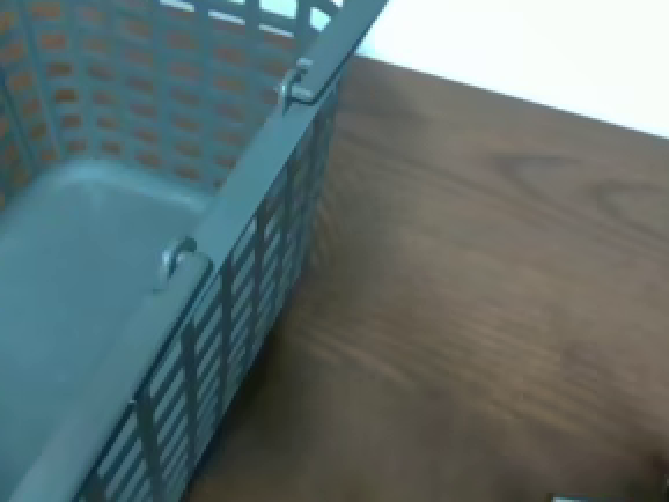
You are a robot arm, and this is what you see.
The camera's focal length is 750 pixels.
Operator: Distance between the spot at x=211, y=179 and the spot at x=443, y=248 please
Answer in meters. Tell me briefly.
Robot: Roughly 0.196 m in a straight line.
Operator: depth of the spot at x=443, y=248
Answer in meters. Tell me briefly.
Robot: Close to 0.622 m.
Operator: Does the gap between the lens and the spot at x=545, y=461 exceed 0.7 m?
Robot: No
